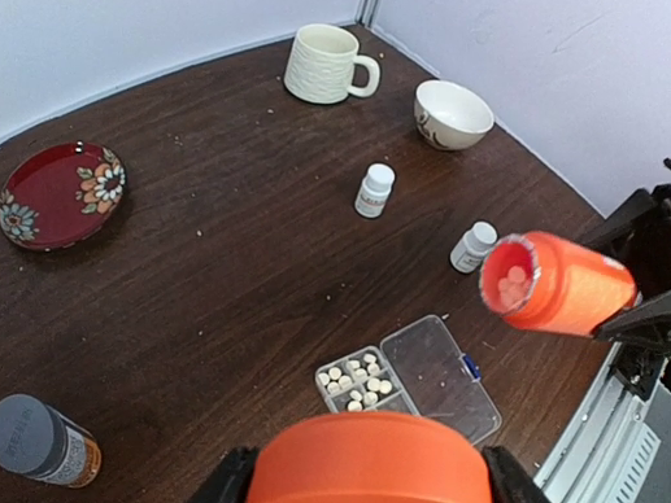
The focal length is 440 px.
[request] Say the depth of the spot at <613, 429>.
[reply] ~397 mm.
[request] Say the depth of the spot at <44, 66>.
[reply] ~461 mm.
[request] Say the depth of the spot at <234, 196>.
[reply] ~484 mm.
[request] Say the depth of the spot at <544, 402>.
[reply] ~407 mm.
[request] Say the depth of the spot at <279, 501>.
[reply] ~64 mm.
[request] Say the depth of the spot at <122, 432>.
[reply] ~319 mm.
